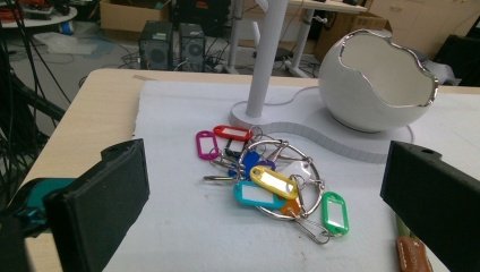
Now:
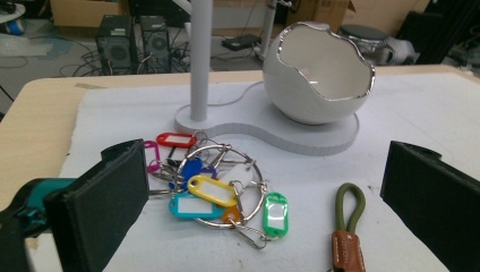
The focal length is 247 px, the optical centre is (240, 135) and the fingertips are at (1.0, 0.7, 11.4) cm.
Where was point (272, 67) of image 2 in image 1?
[330, 70]
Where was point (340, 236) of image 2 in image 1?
[405, 242]
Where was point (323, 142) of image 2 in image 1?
[378, 149]
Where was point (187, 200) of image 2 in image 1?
[250, 187]
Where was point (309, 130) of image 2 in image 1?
[362, 137]
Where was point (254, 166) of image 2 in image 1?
[311, 164]
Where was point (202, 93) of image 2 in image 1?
[261, 90]
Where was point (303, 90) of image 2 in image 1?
[364, 94]
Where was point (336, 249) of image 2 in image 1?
[402, 254]
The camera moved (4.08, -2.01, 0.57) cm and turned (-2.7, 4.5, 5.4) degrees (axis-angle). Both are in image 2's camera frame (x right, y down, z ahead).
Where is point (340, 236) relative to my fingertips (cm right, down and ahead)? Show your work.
Same point in image 1: (405, 242)
Lens distortion: small
With the camera's turn undone = (405, 242) rotated by (2.7, -4.5, -5.4) degrees = (384, 210)
Parallax in x = 384 - 340 = 44 px
Pixels from centre = 384 - 240 = 144 px
Depth = (focal length * move right - pixels from centre * move ahead) / parallax = (247 * 4.08 - 144 * 0.57) / 44 = (1007.76 - 82.08) / 44 = 925.68 / 44 = 21.0 cm
Right of the camera = (x - centre x) * depth / focal length = (340 - 240) * 21.0 / 247 = 8.5 cm
Down from the camera = (y - centre y) * depth / focal length = (236 - 135) * 21.0 / 247 = 8.6 cm
From the fingertips = (right, down, depth) - fingertips = (8.5, 8.6, 21.0) - (1.0, 0.7, 11.4) = (7.5, 7.9, 9.6) cm
Between the fingers? no
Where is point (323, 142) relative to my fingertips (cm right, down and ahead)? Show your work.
Same point in image 1: (378, 149)
Lens distortion: small
With the camera's turn undone = (378, 149) rotated by (2.7, -4.5, -5.4) degrees = (354, 125)
Parallax in x = 354 - 323 = 31 px
Pixels from centre = 354 - 240 = 114 px
Depth = (focal length * move right - pixels from centre * move ahead) / parallax = (247 * 4.08 - 114 * 0.57) / 31 = (1007.76 - 64.98) / 31 = 942.78 / 31 = 30.4 cm
Right of the camera = (x - centre x) * depth / focal length = (323 - 240) * 30.4 / 247 = 10.2 cm
Down from the camera = (y - centre y) * depth / focal length = (142 - 135) * 30.4 / 247 = 0.9 cm
From the fingertips = (right, down, depth) - fingertips = (10.2, 0.9, 30.4) - (1.0, 0.7, 11.4) = (9.2, 0.2, 19.0) cm
Between the fingers? no
